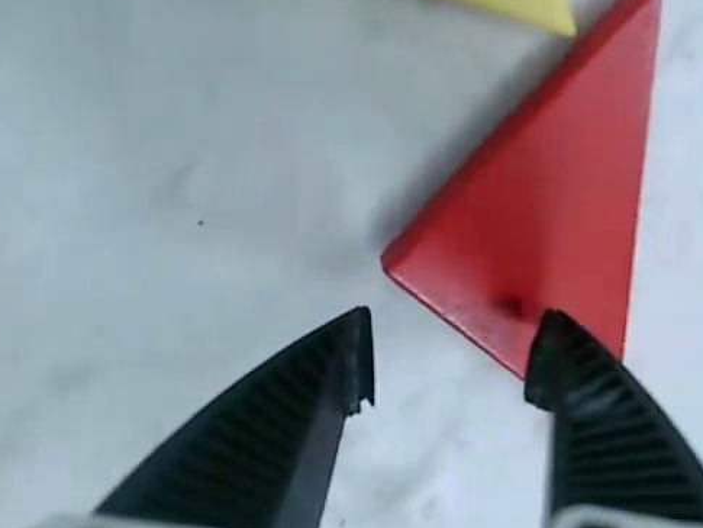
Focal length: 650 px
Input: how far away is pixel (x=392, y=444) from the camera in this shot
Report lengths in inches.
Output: Roughly 6.0 in.
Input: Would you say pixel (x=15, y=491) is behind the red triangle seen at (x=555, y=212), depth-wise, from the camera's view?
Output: Yes.
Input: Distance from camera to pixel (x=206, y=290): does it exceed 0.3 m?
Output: No.
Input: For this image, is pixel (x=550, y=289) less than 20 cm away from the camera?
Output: Yes.
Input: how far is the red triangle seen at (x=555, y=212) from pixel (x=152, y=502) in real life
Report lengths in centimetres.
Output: Roughly 9.0 cm.
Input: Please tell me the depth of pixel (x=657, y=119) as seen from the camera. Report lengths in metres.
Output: Roughly 0.130 m.
